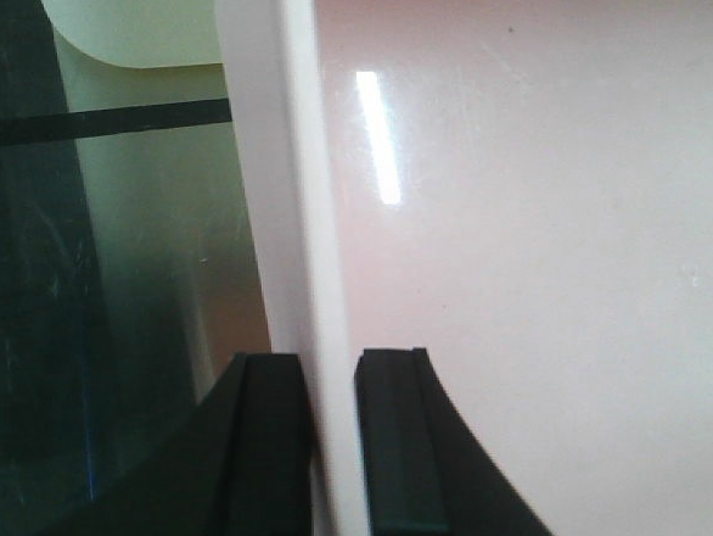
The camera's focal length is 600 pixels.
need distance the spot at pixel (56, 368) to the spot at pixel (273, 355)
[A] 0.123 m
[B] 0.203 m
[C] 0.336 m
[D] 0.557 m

B

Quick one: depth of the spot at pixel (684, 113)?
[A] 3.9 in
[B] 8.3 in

B

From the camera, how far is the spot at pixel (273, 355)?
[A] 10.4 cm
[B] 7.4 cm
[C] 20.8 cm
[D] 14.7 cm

A

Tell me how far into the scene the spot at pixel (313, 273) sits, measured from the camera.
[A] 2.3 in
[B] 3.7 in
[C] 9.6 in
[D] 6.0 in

B

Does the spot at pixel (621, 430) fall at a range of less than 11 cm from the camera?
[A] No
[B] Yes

A

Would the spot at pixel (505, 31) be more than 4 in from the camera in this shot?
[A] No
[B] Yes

B

